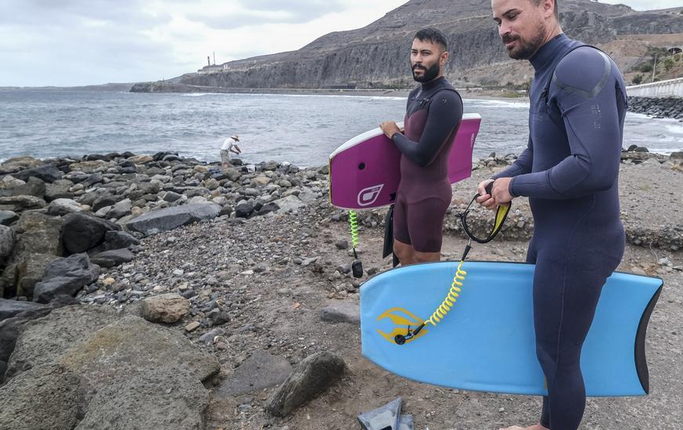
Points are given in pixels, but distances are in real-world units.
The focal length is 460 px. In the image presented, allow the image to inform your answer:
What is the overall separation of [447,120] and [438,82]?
1.04ft

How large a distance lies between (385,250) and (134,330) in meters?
2.03

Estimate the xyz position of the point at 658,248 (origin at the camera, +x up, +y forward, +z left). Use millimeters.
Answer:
(-416, 5451, -3933)

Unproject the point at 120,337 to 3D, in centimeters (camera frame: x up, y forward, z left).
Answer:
(-91, 355, 163)

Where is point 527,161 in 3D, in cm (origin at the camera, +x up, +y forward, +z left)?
(28, 230, -96)

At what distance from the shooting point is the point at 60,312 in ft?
13.0

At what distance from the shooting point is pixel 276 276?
5148 mm

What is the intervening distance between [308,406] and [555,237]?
1924mm

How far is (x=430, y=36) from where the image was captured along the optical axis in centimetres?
307

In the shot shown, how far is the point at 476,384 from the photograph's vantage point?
2.32 m

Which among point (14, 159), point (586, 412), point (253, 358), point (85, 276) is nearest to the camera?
point (586, 412)

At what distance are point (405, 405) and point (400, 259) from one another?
1074mm

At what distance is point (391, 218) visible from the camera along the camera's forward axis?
3.70m

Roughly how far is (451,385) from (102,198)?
9.36 meters

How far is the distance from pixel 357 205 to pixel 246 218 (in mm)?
4664

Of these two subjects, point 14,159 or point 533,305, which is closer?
point 533,305

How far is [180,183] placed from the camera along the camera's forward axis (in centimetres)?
1232

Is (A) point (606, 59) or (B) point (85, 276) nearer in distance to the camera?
(A) point (606, 59)

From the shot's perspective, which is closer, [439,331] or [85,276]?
[439,331]

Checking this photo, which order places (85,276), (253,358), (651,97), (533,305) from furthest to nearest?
(651,97), (85,276), (253,358), (533,305)

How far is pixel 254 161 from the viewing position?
57.3 ft

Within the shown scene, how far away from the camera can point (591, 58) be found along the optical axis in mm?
1659

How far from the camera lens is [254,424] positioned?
2.90 metres
